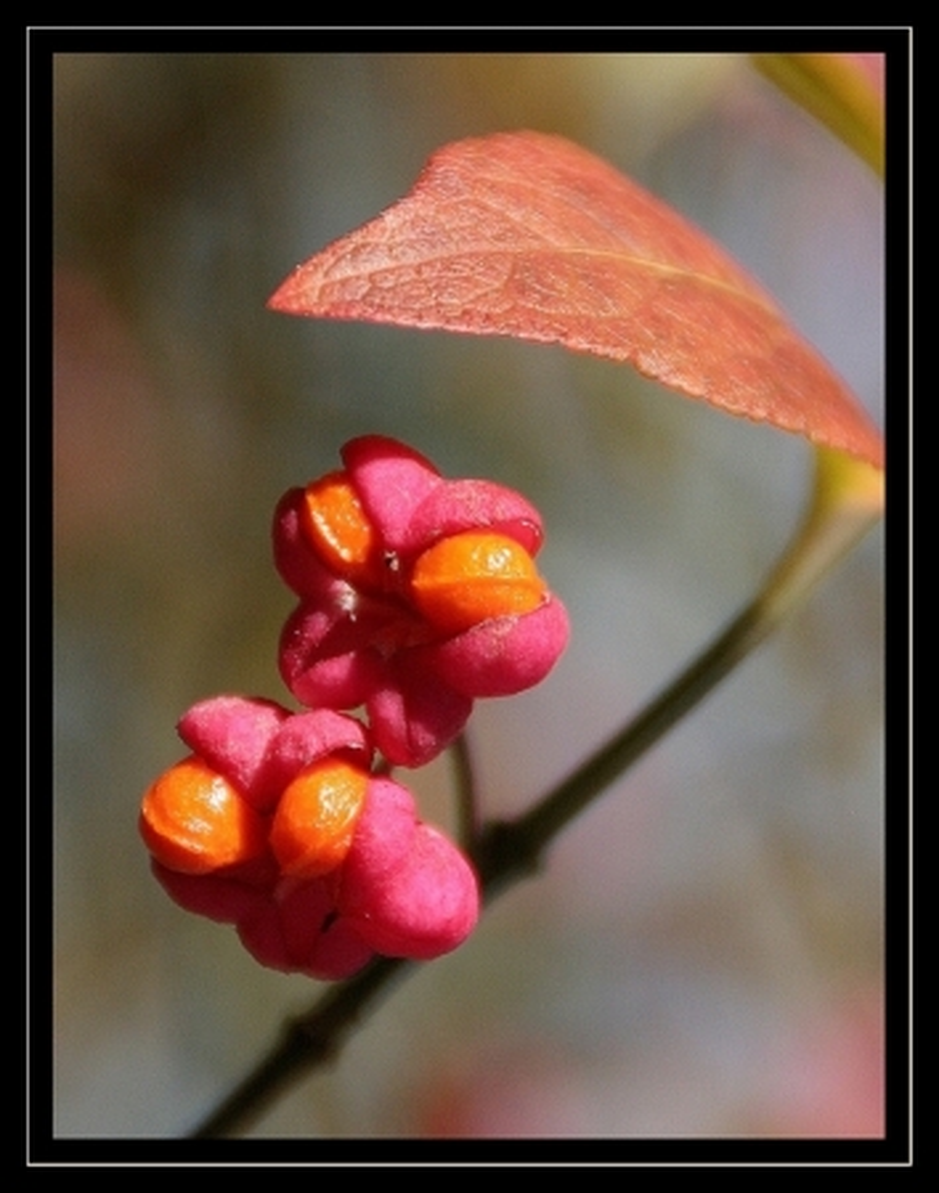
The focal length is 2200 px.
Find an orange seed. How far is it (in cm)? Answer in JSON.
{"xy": [476, 579], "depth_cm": 10.3}
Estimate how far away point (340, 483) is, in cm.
10.7
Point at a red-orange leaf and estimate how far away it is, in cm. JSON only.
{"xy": [576, 282], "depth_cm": 10.1}
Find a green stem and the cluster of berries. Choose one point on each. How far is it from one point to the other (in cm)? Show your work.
Green stem: pixel (590, 780), depth ~ 12.0 cm
Cluster of berries: pixel (316, 770), depth ~ 10.3 cm
Offset in the image plane ~ 1.4 cm
Depth offset = 12.0 - 10.3 = 1.7 cm
Total distance = sqrt(offset in the image plane**2 + depth offset**2) = sqrt(1.4**2 + 1.7**2) = 2.2 cm
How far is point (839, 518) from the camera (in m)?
0.134
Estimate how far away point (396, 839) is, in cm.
10.3
